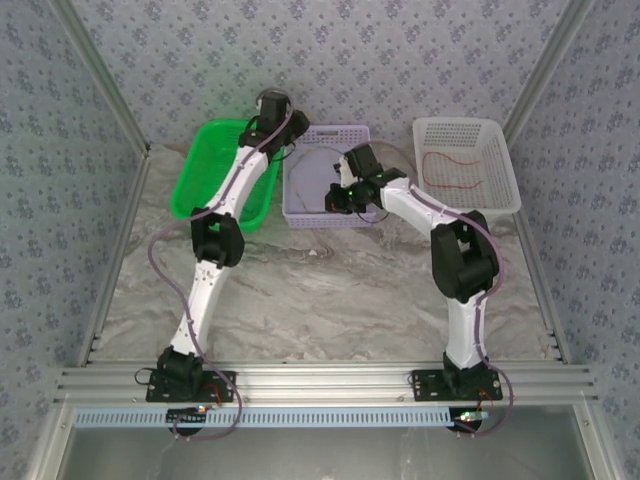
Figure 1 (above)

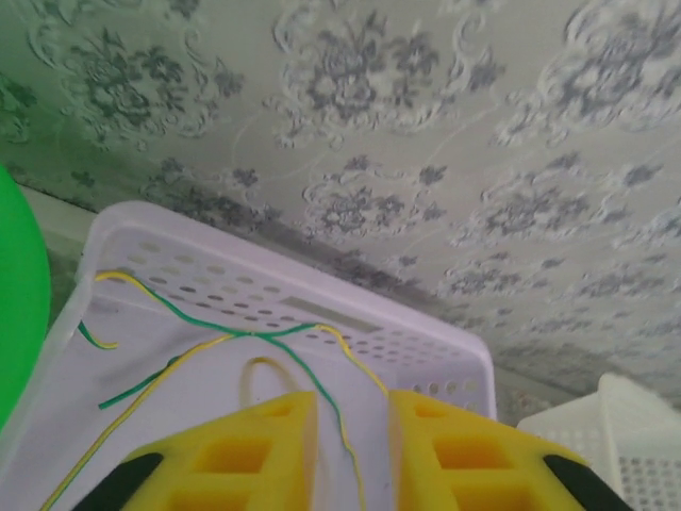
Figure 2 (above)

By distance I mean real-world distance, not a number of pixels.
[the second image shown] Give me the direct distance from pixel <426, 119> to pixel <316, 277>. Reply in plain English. About 90 millimeters apart.
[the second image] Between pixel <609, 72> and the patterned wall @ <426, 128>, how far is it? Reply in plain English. Close to 62 millimeters.
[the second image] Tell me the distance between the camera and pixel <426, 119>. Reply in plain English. Estimated at 157 millimeters.
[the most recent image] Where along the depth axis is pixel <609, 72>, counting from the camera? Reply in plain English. 133 millimeters from the camera.
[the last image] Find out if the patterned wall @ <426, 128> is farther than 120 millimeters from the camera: yes
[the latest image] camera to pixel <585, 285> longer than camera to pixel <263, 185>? yes
